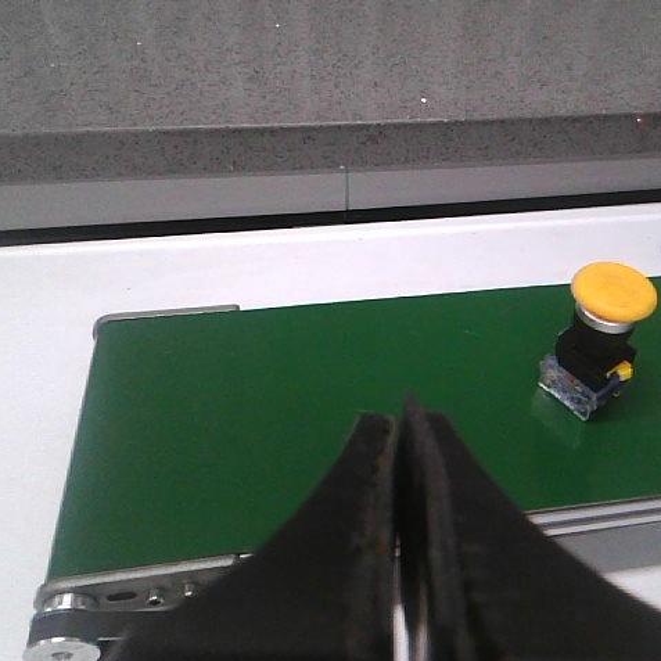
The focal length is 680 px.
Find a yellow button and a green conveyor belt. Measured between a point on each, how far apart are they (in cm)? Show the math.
Yellow button: pixel (611, 291), depth ≈ 30.5 cm
Green conveyor belt: pixel (218, 416), depth ≈ 33.8 cm
Difference in the image plane ≈ 19.5 cm
Depth difference = 33.8 - 30.5 = 3.3 cm
Total distance = √(difference in the image plane² + depth difference²) = √(19.5² + 3.3²) = 19.8 cm
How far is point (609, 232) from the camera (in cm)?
58.1
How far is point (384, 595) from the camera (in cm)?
7.0
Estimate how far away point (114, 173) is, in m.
0.51
